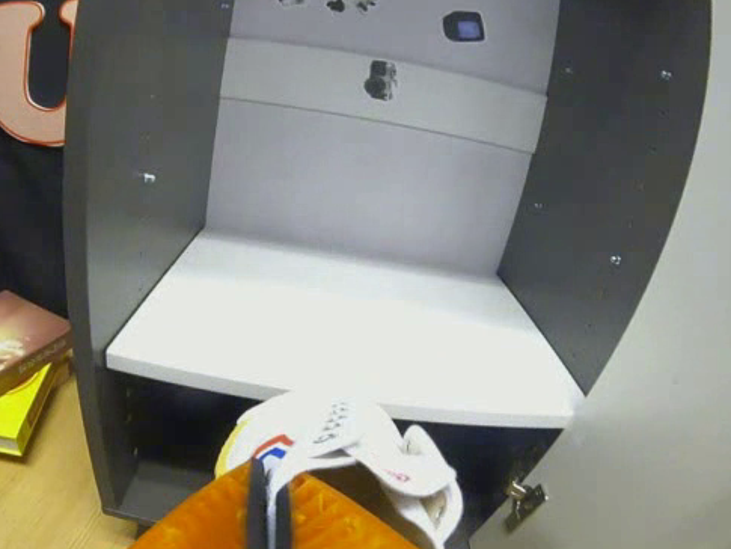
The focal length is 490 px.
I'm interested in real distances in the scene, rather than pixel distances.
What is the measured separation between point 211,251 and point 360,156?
0.187 m

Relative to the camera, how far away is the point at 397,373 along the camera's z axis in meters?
0.330

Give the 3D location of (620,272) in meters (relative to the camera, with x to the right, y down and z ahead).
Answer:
(0.190, 0.000, 0.331)

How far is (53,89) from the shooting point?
0.544 meters

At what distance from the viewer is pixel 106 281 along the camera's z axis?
0.854 ft

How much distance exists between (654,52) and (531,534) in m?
0.406

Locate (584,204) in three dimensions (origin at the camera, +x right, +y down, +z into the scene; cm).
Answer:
(19.1, -6.6, 39.4)

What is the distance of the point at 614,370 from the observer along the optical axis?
0.283m

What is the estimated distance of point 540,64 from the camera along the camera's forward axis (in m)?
0.459

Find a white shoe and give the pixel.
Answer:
(373, 444)

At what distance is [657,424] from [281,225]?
41.8cm

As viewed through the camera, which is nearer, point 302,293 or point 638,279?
point 638,279

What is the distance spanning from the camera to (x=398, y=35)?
445mm

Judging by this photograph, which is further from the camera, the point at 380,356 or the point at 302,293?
the point at 302,293

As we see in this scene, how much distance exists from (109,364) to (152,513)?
0.588ft

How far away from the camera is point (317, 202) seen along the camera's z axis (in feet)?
1.678

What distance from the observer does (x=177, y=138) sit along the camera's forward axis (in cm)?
34.1

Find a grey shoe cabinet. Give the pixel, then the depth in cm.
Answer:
(139, 74), 24.2 cm
